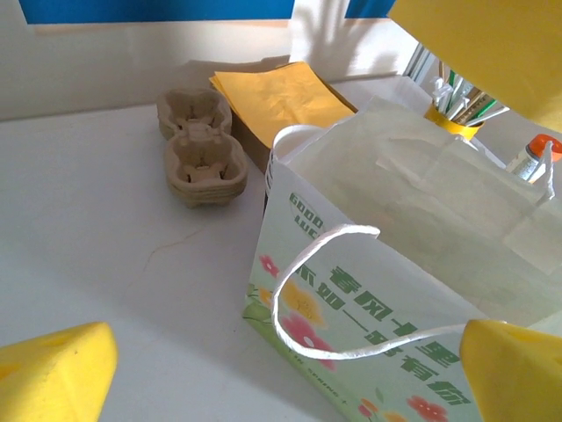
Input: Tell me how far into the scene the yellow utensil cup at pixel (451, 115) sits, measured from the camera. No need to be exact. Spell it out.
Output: fifty-five centimetres
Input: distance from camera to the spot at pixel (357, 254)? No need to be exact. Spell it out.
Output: nineteen centimetres
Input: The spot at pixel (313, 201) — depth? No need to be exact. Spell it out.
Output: twenty centimetres
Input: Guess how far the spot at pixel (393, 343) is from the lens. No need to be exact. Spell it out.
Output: seventeen centimetres
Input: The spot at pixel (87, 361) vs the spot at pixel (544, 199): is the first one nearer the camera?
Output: yes
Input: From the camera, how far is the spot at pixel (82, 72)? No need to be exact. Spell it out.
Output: fifty-five centimetres
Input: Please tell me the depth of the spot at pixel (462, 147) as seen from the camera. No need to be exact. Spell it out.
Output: twenty-five centimetres
